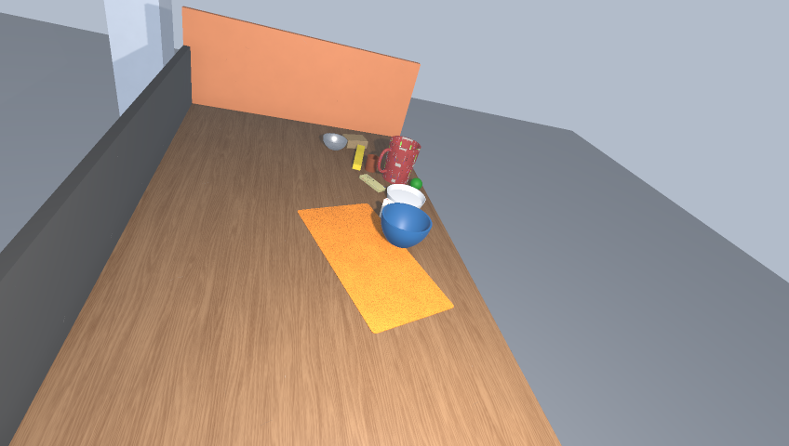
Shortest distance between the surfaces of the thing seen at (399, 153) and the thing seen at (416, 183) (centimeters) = 1.4 centimetres
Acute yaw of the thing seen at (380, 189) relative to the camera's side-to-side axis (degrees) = 44 degrees
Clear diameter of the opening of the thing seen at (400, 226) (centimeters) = 11.9 centimetres
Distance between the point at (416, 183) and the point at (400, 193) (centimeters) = 6.7 centimetres
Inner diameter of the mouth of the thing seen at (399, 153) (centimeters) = 8.9 centimetres
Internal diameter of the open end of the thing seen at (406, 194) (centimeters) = 11.7 centimetres
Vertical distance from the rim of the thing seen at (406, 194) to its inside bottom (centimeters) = 1.7 centimetres
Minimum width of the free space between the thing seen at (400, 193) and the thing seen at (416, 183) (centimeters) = 1.4 centimetres
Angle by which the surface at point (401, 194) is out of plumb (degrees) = 89 degrees
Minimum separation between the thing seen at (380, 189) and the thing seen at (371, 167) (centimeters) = 3.9 centimetres
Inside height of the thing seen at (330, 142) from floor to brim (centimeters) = 2.8 centimetres
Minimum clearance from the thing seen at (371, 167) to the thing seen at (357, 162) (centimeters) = 1.2 centimetres
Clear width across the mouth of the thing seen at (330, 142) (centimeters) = 7.5 centimetres
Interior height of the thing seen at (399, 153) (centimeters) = 12.6 centimetres
